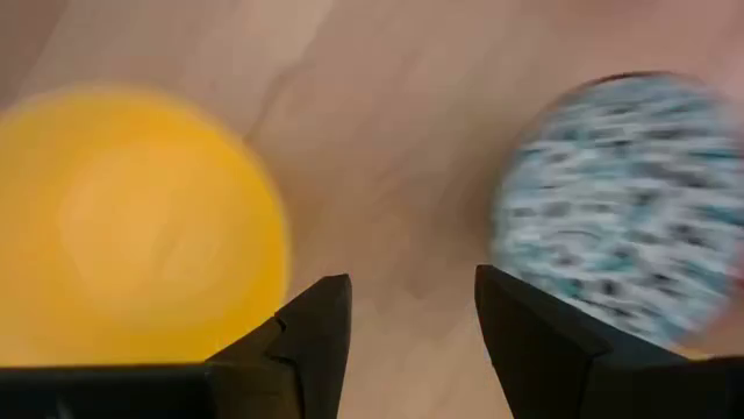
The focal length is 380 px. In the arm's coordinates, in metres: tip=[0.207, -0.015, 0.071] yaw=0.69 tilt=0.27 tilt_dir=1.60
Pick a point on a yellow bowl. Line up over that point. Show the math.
Yellow bowl: at (134, 221)
Spot straight below the gripper: (365, 226)
Offset right in the picture ≈ -0.113 m
Offset up in the picture ≈ 0.005 m
Picture right, in the arm's axes = (cos(yaw), sin(yaw)) = (cos(0.69), sin(0.69)) = (0.771, 0.637)
Picture up, in the arm's axes = (-sin(yaw), cos(yaw)) = (-0.637, 0.771)
Move = offset right × picture right + offset up × picture up = -0.113 × (0.771, 0.637) + 0.005 × (-0.637, 0.771) = (-0.090, -0.068) m
Target = tip + move = (0.207, -0.015) + (-0.090, -0.068) = (0.117, -0.083) m
Distance to move = √((-0.090)² + (-0.068)²) = 0.113 m
Lined up before the move (within 0.02 m)? 0.113 ≥ 0.02, so no
